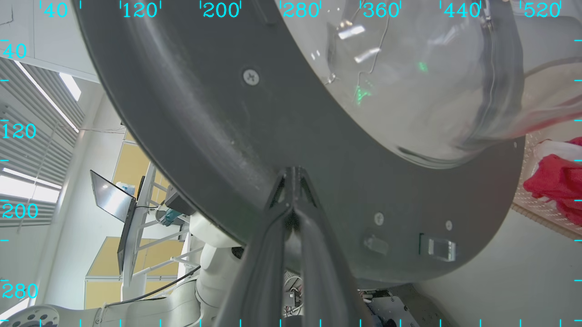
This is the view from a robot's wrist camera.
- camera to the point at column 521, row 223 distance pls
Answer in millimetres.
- Around 439mm
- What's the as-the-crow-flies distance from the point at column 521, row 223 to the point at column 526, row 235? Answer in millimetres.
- Around 25mm
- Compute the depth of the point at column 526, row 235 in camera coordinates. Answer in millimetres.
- Around 427mm
